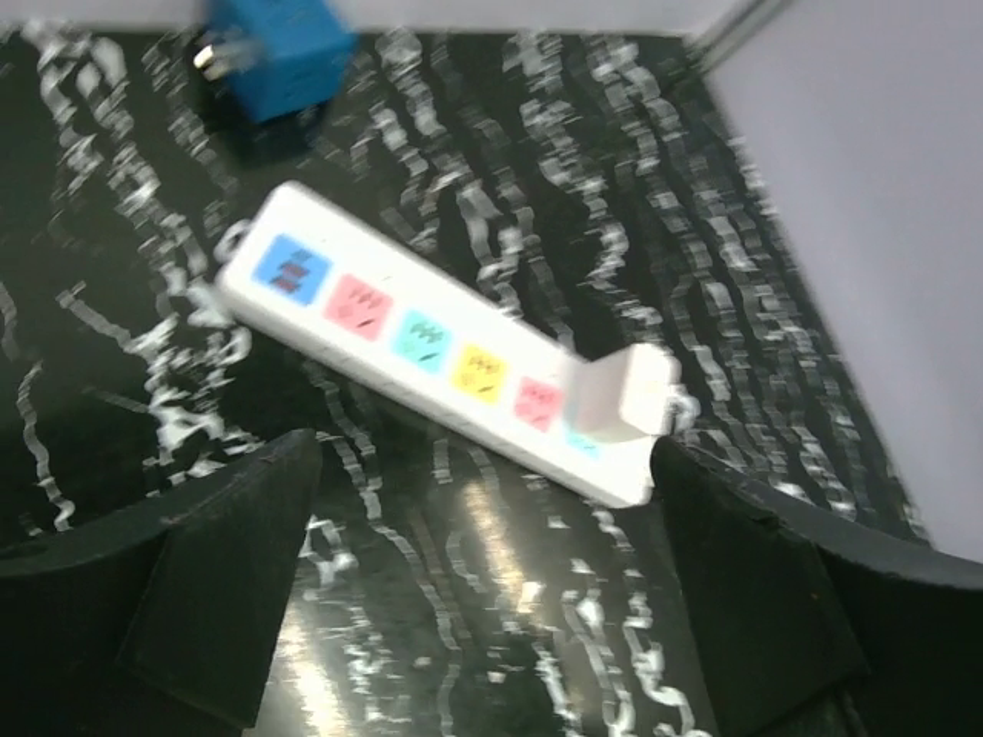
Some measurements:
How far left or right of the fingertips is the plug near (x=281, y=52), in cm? left 12.0 cm
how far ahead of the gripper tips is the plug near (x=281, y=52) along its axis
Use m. approximately 0.272 m
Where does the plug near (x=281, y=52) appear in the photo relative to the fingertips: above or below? above
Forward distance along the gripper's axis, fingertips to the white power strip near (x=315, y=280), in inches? approximately 7.0 in
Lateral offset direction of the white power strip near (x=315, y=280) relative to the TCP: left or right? left
